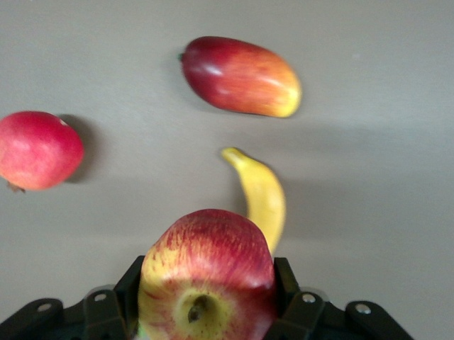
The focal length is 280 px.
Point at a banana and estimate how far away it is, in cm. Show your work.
Position in the image: (262, 188)
Edge pixels: (246, 201), (282, 187)
Size in the image = sqrt((282 - 246)**2 + (201 - 187)**2) = 39 px
Real size ~ 4.1 cm
Depth = focal length * real size / size in the image = 280 * 4.1 / 39 = 29.4 cm
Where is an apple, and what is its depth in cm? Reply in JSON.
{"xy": [207, 286], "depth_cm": 12.0}
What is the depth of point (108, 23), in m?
0.292
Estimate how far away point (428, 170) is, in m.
0.318
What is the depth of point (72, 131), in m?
0.279
